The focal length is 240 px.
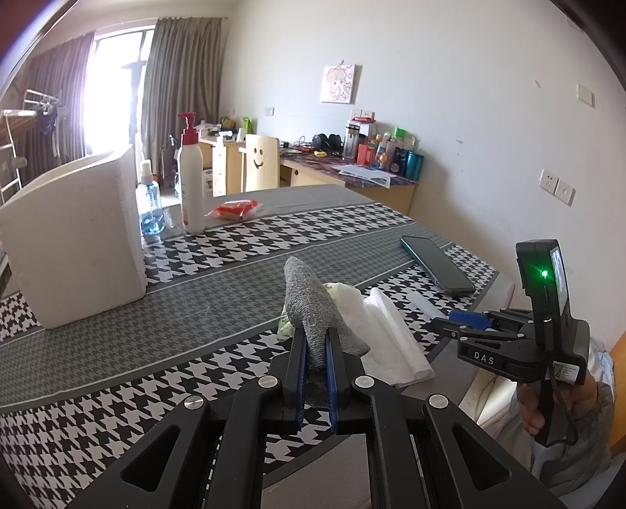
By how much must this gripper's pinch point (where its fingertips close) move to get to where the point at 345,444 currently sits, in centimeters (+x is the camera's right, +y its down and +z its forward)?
(2.2, 8.8, 0.8)

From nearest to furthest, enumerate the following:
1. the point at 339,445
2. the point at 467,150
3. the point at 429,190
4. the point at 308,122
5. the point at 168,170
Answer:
the point at 339,445 → the point at 467,150 → the point at 429,190 → the point at 308,122 → the point at 168,170

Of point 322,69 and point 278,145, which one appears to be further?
point 322,69

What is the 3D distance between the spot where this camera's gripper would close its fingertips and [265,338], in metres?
0.097

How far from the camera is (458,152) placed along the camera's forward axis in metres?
0.883

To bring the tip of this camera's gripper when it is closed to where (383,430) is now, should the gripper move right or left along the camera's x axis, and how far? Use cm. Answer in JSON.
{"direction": "right", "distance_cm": 1.9}

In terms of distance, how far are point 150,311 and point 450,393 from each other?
12.12 inches

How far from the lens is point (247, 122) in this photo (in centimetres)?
209.0

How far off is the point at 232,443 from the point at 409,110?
54.52 inches

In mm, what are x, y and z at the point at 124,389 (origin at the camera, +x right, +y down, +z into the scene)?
(-157, 97, 135)

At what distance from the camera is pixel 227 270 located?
28.5 cm

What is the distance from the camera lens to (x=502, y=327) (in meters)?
0.194

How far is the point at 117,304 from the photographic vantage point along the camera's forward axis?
0.652 feet

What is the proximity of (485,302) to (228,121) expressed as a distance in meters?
3.019

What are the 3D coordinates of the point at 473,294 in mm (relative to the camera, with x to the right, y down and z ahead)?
(250, 34, 318)

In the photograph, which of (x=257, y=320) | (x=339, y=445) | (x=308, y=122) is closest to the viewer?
(x=339, y=445)

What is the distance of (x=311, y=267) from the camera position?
0.314 meters

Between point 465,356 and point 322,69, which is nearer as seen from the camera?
point 465,356

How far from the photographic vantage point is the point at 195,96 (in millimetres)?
2425

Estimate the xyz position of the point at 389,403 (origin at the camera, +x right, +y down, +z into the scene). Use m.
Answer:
(0.023, 0.040, 0.064)

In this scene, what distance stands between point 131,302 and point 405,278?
0.355 meters

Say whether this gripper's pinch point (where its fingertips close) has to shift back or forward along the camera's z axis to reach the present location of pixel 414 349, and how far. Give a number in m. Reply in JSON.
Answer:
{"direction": "forward", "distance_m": 0.072}

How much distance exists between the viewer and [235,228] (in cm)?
37.8

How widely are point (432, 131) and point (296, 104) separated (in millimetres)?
1151

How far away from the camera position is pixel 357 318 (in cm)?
22.9

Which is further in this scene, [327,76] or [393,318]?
[327,76]

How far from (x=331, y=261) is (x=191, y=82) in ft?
12.169
